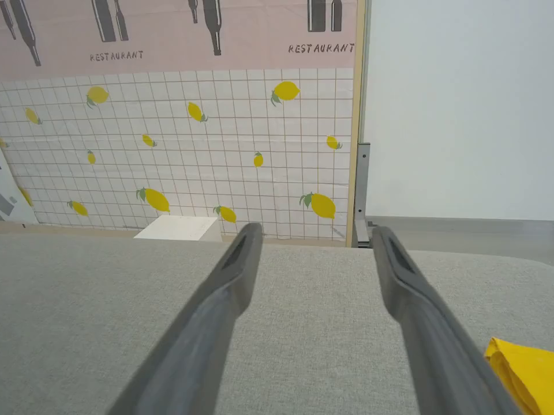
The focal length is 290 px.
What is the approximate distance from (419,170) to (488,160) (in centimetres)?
23.5

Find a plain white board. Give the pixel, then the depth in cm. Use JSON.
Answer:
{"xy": [515, 115], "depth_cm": 84.3}

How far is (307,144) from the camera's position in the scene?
858 mm

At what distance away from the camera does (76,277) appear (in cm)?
40.9

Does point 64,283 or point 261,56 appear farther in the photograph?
point 261,56

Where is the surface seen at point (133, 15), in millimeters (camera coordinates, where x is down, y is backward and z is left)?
(-536, -814, 400)

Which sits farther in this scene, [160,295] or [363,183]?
[363,183]

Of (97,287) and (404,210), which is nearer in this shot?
(97,287)

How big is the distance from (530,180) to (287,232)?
895 millimetres

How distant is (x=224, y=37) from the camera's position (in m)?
0.79

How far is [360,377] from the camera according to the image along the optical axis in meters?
0.24

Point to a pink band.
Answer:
(169, 34)

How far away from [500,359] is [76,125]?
1223 millimetres

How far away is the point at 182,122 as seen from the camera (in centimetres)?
91.5

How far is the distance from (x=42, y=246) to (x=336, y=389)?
1.756 ft

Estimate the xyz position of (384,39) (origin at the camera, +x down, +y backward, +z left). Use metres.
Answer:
(-0.522, -0.839, -0.333)

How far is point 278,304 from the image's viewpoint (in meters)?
0.33

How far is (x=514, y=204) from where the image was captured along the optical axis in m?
0.96

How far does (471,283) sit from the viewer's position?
334 millimetres
